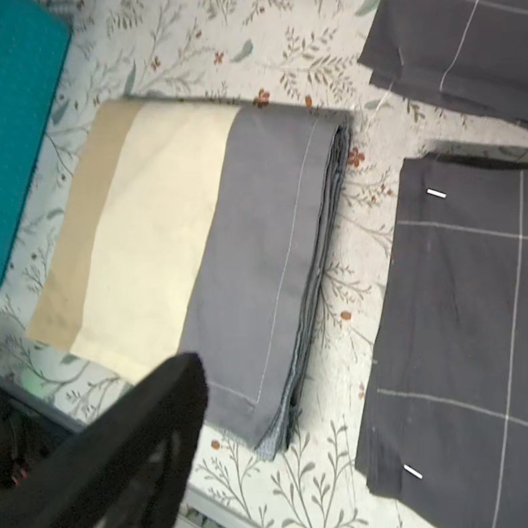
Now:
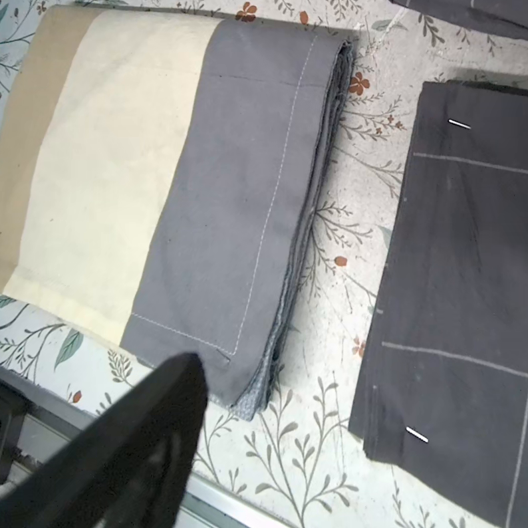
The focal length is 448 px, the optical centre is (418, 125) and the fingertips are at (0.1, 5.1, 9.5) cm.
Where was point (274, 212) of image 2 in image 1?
[286, 275]
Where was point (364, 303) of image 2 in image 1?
[367, 353]
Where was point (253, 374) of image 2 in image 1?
[272, 419]
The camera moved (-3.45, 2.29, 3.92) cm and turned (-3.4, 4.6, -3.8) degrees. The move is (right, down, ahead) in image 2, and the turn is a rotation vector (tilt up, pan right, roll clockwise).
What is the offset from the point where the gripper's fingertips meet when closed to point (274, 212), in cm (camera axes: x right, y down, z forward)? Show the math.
In image 1: (286, 275)
Lens distortion: small
Without the rotation = (286, 275) rotated by (3.4, -4.6, 3.8) degrees = (240, 239)
Disparity in x = 240 - 274 = -34 px
Pixels from centre = 240 - 418 = -178 px
Depth = (focal length * move right - pixels from centre * move ahead) / disparity = (448 * (-3.45) - (-178) * 3.92) / (-34) = (-1545.6 - (-697.76)) / (-34) = -847.84 / (-34) = 24.9 cm
Right of the camera: about -8.0 cm
Down from the camera: about 4.6 cm
Offset = (right, down, depth) - fingertips = (-8.0, 4.6, 24.9) - (0.1, 5.1, 9.5) = (-8.1, -0.5, 15.4) cm
Between the fingers? no
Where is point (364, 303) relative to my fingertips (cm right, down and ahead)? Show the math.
In image 1: (367, 353)
Lens distortion: small
Without the rotation = (367, 353) rotated by (3.4, -4.6, 3.8) degrees = (318, 318)
Disparity in x = 318 - 364 = -46 px
Pixels from centre = 318 - 418 = -100 px
Depth = (focal length * move right - pixels from centre * move ahead) / disparity = (448 * (-3.45) - (-100) * 3.92) / (-46) = (-1545.6 - (-392)) / (-46) = -1153.6 / (-46) = 25.1 cm
Right of the camera: about -3.0 cm
Down from the camera: about 9.4 cm
Offset = (right, down, depth) - fingertips = (-3.0, 9.4, 25.1) - (0.1, 5.1, 9.5) = (-3.1, 4.3, 15.6) cm
Between the fingers? no
